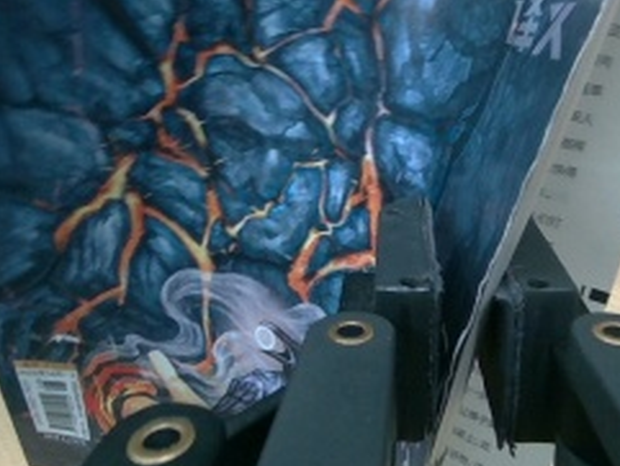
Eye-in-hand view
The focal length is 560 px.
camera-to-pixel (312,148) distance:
141 mm.
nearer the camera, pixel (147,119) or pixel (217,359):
Pixel (147,119).
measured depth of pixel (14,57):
145 mm.
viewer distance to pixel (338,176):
142 mm.
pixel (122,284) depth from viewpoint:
177 mm.
